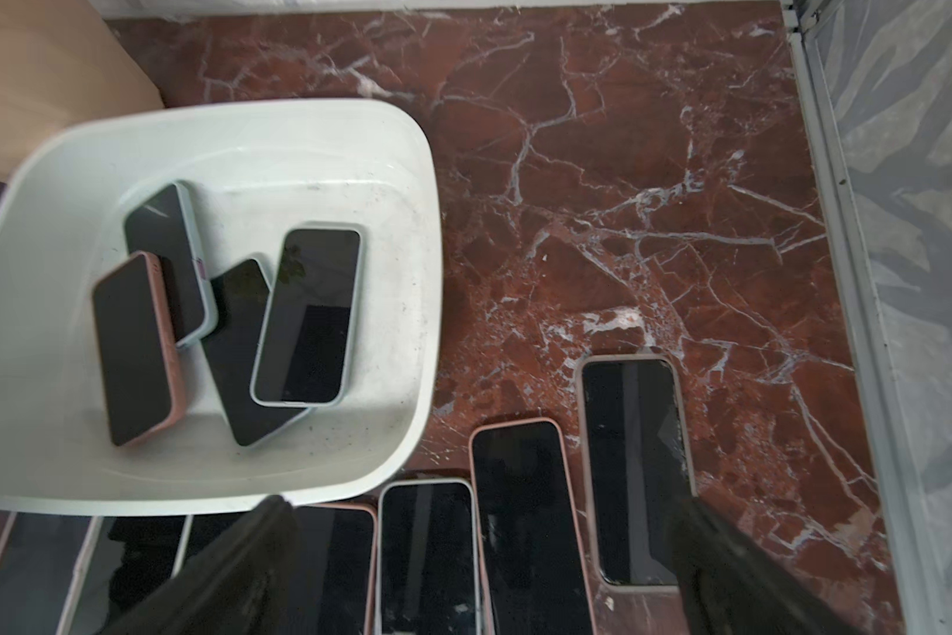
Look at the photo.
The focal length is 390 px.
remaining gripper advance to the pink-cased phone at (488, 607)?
9.4 centimeters or so.
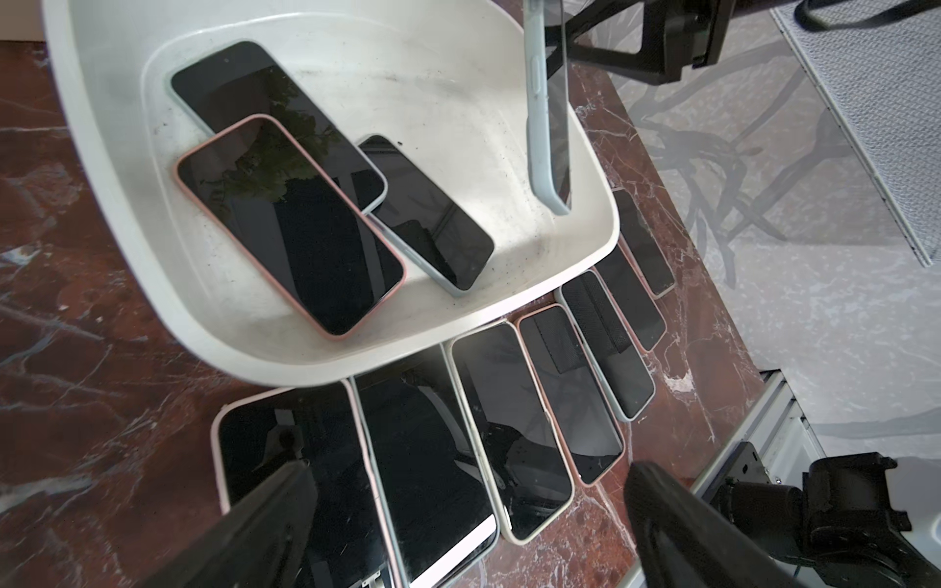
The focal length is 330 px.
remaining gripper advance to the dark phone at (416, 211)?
22.2 centimeters or so.
